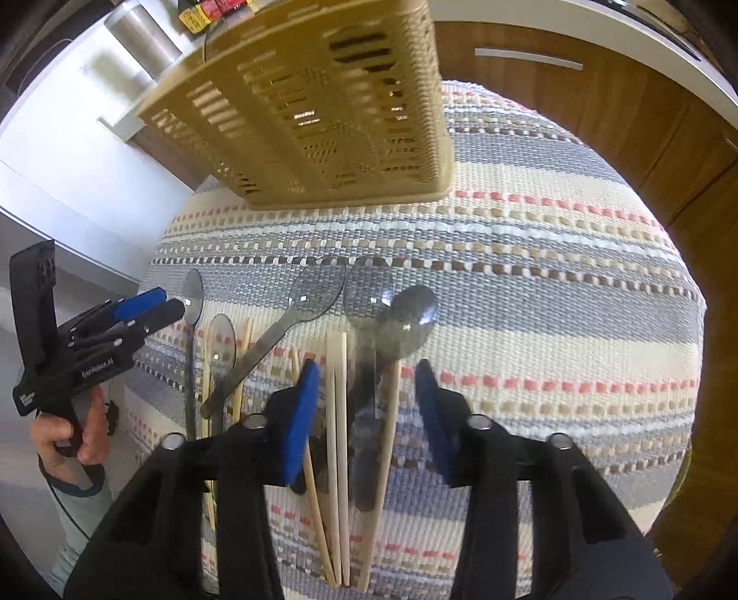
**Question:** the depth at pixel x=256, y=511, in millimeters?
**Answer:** 48

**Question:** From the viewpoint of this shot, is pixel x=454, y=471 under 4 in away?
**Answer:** yes

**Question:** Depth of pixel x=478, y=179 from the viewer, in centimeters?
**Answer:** 18.0

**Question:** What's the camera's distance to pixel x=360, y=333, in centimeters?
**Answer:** 17.8

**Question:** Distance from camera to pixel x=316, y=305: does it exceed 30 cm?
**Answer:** no

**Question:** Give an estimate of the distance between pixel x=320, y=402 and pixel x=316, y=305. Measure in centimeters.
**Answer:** 6.5

